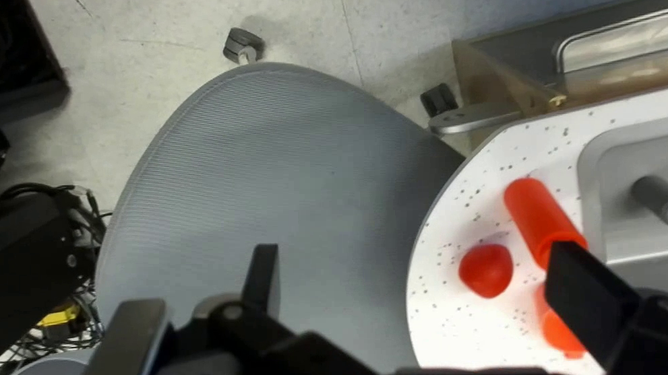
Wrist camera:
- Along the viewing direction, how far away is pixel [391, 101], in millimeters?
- About 945 mm from the camera.
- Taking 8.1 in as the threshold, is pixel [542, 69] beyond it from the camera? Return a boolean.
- True
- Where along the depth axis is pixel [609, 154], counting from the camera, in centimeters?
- 46.0 cm or so.
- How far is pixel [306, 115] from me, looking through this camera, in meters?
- Pixel [306, 115] sits about 0.498 m away.
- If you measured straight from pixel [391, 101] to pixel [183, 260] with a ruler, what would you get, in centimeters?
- They're about 52.7 cm apart.
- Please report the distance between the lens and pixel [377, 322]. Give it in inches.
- Somewhere near 22.8 in.
